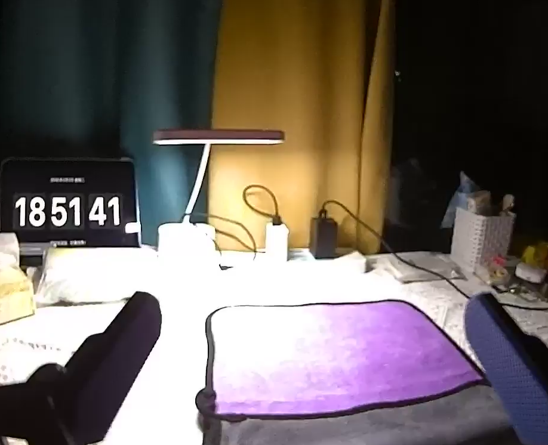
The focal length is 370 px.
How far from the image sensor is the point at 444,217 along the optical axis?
0.715 m

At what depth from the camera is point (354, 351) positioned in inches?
15.92

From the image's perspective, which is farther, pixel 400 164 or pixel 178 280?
pixel 400 164

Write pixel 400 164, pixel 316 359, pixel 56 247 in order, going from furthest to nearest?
pixel 400 164 → pixel 56 247 → pixel 316 359

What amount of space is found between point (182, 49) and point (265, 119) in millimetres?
187

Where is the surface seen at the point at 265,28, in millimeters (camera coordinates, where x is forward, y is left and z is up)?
(533, 19, 312)

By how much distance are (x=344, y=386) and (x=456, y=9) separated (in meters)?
0.748

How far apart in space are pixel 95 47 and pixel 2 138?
0.246m

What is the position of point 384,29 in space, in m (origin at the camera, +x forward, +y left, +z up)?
(0.514, -0.175, 0.312)

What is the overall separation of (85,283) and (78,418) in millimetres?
432

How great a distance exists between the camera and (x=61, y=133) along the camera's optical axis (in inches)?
22.20

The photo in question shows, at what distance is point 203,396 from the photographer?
31.2 centimetres

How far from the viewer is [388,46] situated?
530 mm

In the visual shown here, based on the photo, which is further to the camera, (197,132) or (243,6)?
(243,6)

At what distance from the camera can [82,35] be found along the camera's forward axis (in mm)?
523

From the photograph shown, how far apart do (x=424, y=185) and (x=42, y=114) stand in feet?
2.465

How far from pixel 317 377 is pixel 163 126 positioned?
450 millimetres

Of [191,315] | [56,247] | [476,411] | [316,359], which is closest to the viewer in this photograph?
[476,411]

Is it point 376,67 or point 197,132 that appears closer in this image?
point 197,132

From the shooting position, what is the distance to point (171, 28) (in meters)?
0.521

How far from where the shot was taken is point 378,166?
634 millimetres

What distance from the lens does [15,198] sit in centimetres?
48.8

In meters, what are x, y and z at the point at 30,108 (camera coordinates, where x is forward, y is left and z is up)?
(0.533, 0.449, 0.193)
